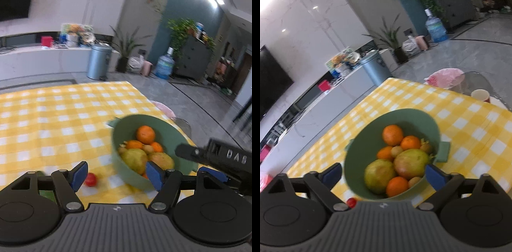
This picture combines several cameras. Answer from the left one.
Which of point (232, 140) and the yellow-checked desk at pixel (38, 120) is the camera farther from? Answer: point (232, 140)
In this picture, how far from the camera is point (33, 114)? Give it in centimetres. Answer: 36 centimetres
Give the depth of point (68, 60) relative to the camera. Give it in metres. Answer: 1.45 metres
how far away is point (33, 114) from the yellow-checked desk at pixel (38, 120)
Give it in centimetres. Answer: 3 centimetres
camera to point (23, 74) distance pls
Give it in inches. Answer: 48 inches
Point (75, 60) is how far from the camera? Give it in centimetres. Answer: 149 centimetres
